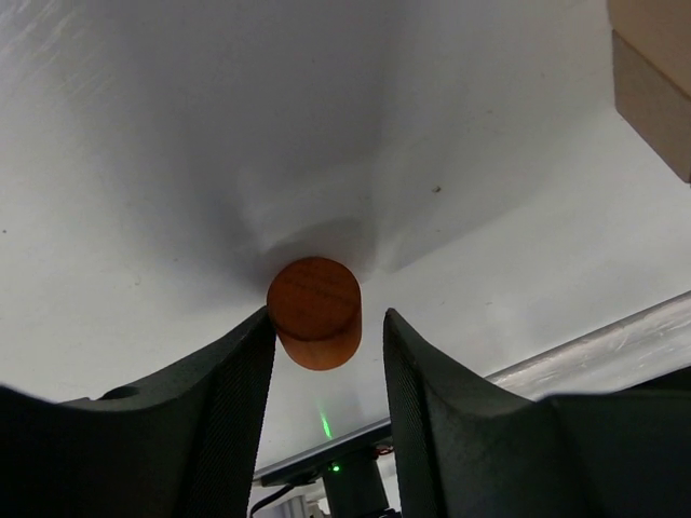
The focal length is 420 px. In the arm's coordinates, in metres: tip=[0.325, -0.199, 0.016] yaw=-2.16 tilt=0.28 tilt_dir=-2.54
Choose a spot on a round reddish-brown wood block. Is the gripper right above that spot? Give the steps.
Round reddish-brown wood block: pixel (313, 299)
Where the gripper would land: (327, 311)
Offset right in the image: about -0.004 m
Offset up in the image: about 0.015 m
Image right, in the arm's axes = (cos(yaw), sin(yaw)) = (cos(-2.16), sin(-2.16)) = (-0.556, -0.831)
Image up, in the arm's axes = (-sin(yaw), cos(yaw)) = (0.831, -0.556)
Move = offset right * image right + offset up * image up = -0.004 * (-0.556, -0.831) + 0.015 * (0.831, -0.556) = (0.015, -0.005) m
Target = tip + move = (0.325, -0.199) + (0.015, -0.005) = (0.340, -0.204) m
Length of the move = sqrt(0.015^2 + (-0.005)^2) = 0.016 m
Lined up (within 0.02 m)? 0.016 < 0.02, so yes
